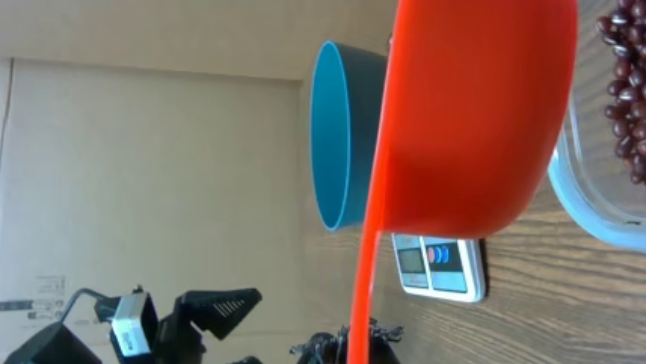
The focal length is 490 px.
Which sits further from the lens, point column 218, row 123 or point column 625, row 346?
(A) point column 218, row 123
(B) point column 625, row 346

A

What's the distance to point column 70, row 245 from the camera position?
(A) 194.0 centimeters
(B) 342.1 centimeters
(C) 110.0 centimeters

C

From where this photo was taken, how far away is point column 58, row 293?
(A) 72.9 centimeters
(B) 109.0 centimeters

B

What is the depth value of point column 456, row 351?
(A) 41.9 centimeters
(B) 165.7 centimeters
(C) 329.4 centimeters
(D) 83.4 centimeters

A

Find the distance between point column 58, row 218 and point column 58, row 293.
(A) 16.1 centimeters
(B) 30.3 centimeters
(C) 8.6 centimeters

A

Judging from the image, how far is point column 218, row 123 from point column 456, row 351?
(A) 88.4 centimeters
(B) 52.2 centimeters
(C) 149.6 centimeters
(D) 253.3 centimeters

A

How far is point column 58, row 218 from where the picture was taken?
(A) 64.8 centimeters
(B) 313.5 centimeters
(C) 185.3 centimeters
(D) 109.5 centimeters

D

